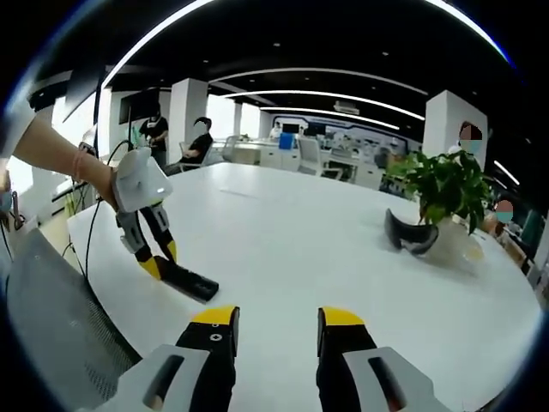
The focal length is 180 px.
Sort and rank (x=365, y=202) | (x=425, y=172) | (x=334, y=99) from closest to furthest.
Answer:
(x=425, y=172) < (x=365, y=202) < (x=334, y=99)

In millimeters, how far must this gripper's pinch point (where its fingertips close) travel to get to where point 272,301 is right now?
141

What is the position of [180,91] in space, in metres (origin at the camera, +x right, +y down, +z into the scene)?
(-2.032, -2.797, 2.746)

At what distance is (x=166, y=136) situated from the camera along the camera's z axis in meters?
2.150

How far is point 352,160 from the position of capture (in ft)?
8.778

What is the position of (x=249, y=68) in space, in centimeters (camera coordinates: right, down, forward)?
(-52.3, -307.4, 263.8)

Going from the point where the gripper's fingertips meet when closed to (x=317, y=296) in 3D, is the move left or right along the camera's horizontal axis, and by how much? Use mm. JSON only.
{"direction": "right", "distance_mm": 56}

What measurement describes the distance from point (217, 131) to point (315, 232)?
5.323m

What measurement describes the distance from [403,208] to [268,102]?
18.452 feet

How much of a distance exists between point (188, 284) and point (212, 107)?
5398 mm

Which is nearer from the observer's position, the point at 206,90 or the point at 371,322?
the point at 371,322

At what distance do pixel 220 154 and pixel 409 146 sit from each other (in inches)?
209.42

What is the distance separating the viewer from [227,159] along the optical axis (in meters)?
2.845

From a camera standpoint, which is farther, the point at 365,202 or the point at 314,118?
the point at 314,118

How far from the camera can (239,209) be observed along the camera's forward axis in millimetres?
543

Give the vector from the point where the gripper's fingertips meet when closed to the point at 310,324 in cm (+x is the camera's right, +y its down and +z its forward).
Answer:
(3.8, 8.6, 9.0)

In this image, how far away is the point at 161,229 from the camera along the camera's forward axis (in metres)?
0.265

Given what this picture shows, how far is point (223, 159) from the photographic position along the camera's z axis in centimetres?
280.4

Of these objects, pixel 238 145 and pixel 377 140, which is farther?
pixel 377 140

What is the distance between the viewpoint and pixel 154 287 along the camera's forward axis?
23.8 centimetres

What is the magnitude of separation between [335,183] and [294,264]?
0.798m

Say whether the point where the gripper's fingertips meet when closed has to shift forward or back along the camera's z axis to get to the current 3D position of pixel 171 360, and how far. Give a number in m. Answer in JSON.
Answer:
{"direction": "back", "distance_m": 0.081}

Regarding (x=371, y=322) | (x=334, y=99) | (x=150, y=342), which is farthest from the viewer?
(x=334, y=99)

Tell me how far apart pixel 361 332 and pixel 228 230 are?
0.388 m

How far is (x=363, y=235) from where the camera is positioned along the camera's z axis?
45.8cm

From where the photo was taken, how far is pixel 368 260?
0.357 metres

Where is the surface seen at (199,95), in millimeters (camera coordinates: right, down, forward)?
(-1704, -2833, 3091)
